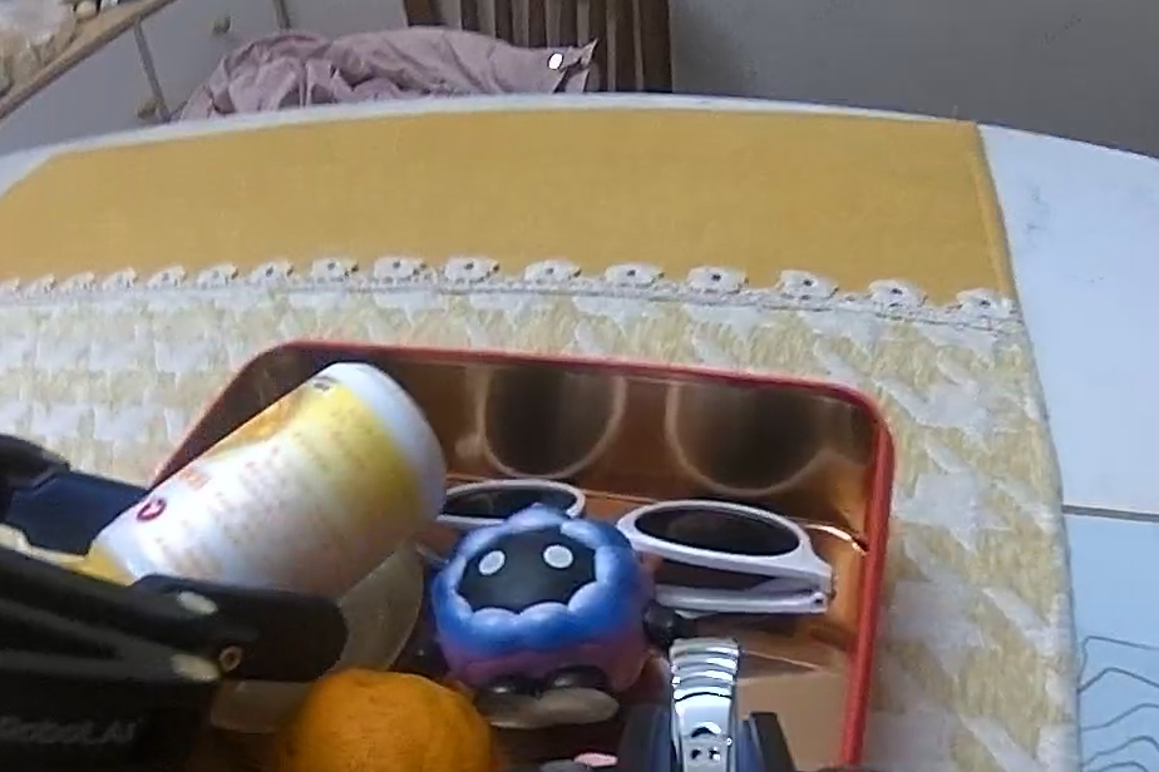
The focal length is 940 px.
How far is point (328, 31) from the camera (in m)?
1.125
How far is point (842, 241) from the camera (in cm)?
38.0
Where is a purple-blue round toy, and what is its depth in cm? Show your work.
Location: (542, 599)
Opposite edges: (541, 506), (541, 723)
Size in the image = 723 - 506 = 217 px
True size ≈ 4.9 cm
Distance from the camera = focal length × true size / size in the image = 940 × 4.9 / 217 = 21.2 cm
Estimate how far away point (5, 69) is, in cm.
66.4
